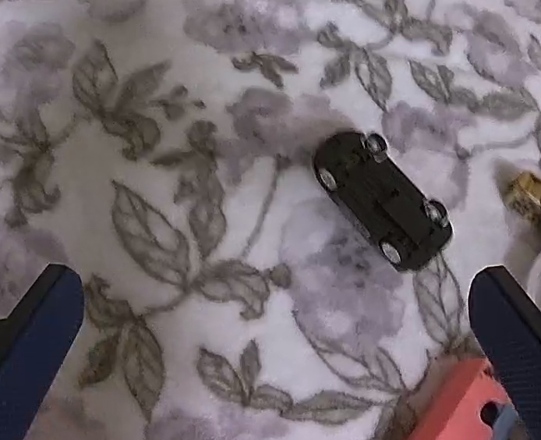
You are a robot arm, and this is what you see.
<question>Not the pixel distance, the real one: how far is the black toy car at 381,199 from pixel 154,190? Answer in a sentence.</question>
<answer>The segment joining the black toy car at 381,199 and pixel 154,190 has a length of 10.7 cm.</answer>
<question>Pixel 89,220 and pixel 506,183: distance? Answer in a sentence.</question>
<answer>A straight line from pixel 89,220 to pixel 506,183 would be 22.4 cm long.</answer>
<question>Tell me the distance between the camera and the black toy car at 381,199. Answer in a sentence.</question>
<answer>The black toy car at 381,199 sits 21.2 cm from the camera.</answer>
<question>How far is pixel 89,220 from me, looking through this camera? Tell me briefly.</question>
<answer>Pixel 89,220 lies at roughly 22.0 cm from the camera.</answer>
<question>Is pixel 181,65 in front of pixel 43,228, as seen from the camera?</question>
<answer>no</answer>
